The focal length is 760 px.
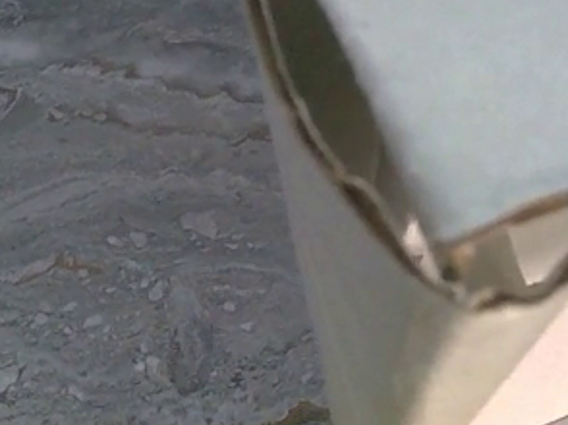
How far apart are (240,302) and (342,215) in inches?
5.22

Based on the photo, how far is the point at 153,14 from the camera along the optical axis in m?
0.250

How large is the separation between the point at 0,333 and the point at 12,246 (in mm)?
25

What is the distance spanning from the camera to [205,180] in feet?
0.671

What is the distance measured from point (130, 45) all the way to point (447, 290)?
21.6cm

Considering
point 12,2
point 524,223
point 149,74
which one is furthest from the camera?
point 12,2

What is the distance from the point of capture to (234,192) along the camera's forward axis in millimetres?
201

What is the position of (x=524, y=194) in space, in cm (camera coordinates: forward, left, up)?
(4.1, -1.3, 0.1)

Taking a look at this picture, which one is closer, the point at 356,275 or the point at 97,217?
the point at 356,275

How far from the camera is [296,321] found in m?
0.176

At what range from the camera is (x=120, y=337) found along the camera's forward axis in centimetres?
17.9

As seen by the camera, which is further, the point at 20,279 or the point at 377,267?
the point at 20,279

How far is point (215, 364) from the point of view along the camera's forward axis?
17.2cm

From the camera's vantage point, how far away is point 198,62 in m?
0.233

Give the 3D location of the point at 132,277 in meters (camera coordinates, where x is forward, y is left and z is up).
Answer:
(0.189, 0.036, -0.015)

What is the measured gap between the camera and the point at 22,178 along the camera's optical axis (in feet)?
0.697

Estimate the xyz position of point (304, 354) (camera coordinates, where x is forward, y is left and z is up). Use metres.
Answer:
(0.171, -0.005, -0.032)

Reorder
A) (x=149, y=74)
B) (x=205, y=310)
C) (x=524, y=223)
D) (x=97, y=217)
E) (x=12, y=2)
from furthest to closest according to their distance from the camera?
(x=12, y=2) > (x=149, y=74) > (x=97, y=217) > (x=205, y=310) > (x=524, y=223)

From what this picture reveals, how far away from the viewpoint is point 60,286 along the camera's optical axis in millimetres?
190

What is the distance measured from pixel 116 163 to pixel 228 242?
0.043 m

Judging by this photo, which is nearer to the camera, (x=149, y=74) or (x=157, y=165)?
(x=157, y=165)

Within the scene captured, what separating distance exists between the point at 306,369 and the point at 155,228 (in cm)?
5.6

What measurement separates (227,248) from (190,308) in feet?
0.059
